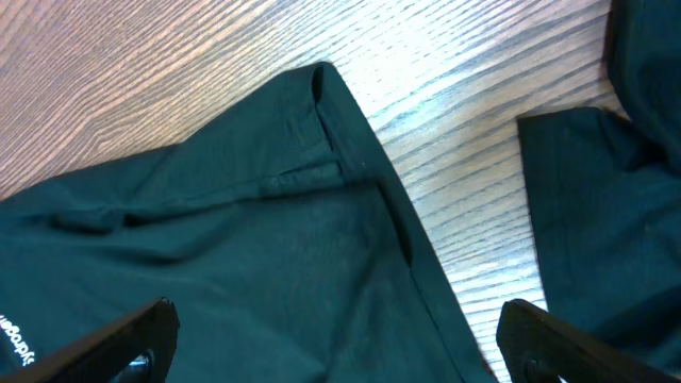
Depth reading at the spot at pixel [93, 320], in inches? Round it.
Approximately 14in.
Which is farther from the spot the photo was taken from, the spot at pixel [475, 316] or the spot at pixel [674, 164]?
The spot at pixel [475, 316].
Is the spot at pixel [572, 218] or the spot at pixel [311, 331] the nearer one?
The spot at pixel [572, 218].
